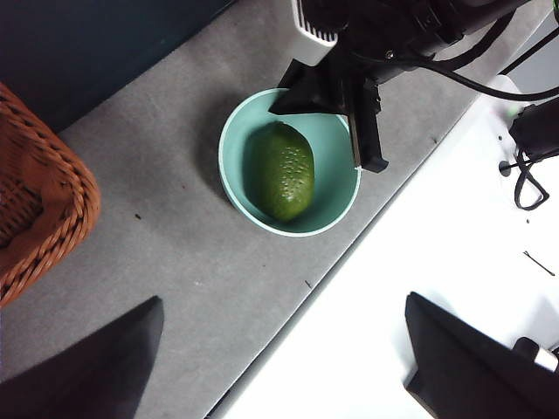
the avocado est. width (mm) = 53
true length of the avocado (mm) = 86
the wicker basket observed depth (mm) = 278
depth reading for the avocado (mm) = 317
depth to the teal bowl (mm) = 316
